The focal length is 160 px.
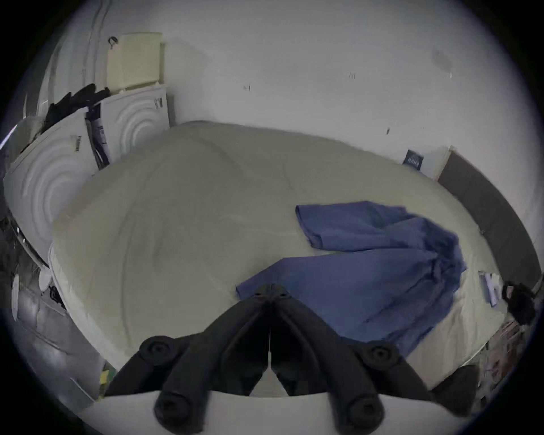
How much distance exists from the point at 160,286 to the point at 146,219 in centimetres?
16.4

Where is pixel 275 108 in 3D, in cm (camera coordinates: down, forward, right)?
(-70.4, 88.0, 2.0)

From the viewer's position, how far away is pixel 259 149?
57.6 cm

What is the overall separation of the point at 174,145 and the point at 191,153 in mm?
165

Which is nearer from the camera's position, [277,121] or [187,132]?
[187,132]

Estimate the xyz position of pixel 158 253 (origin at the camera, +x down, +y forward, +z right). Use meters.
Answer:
(0.062, 0.231, -0.199)

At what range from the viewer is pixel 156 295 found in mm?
183

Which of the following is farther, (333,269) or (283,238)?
(283,238)

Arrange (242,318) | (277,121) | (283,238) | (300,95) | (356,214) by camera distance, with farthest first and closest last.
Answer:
(277,121), (300,95), (356,214), (283,238), (242,318)

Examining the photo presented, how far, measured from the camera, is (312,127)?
0.916 meters

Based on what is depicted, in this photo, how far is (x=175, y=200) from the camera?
0.325 m

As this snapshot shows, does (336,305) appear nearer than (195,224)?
Yes

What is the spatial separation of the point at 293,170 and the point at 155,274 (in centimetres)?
44.0

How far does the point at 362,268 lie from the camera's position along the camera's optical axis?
0.753ft

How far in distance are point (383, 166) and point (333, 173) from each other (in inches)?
17.65

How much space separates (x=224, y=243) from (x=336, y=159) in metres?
0.578

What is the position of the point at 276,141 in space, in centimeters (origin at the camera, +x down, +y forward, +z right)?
(-35.3, 68.8, 1.7)

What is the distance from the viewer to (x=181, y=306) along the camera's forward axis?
0.181 metres

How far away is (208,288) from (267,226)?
0.493 ft

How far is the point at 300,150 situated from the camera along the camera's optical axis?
0.625 m

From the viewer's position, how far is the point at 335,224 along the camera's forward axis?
304mm

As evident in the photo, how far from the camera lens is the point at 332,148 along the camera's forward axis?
73.8 cm

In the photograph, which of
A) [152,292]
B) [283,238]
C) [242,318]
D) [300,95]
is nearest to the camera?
[242,318]
